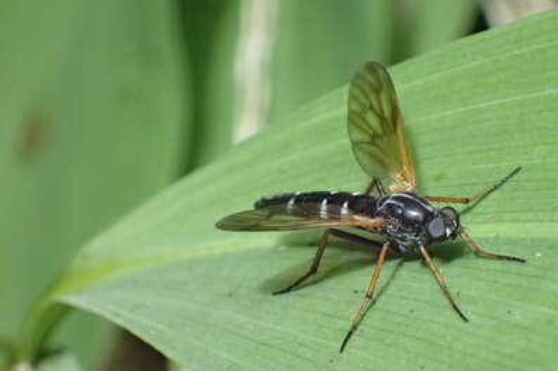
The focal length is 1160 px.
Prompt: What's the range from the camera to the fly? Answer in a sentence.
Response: The image puts the fly at a depth of 5.5 cm.

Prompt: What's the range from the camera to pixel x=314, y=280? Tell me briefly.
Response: The image puts pixel x=314, y=280 at a depth of 5.2 cm.

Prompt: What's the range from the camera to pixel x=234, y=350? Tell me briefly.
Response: The image puts pixel x=234, y=350 at a depth of 4.6 cm.

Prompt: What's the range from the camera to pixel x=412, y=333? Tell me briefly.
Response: The image puts pixel x=412, y=333 at a depth of 4.4 cm.

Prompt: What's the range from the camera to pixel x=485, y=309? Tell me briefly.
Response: The image puts pixel x=485, y=309 at a depth of 4.3 cm.

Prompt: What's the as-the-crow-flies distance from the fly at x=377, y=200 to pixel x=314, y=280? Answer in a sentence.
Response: As the crow flies, the fly at x=377, y=200 to pixel x=314, y=280 is 0.5 cm.

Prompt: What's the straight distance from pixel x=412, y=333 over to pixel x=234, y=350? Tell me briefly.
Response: distance from pixel x=412, y=333 to pixel x=234, y=350 is roughly 0.7 cm

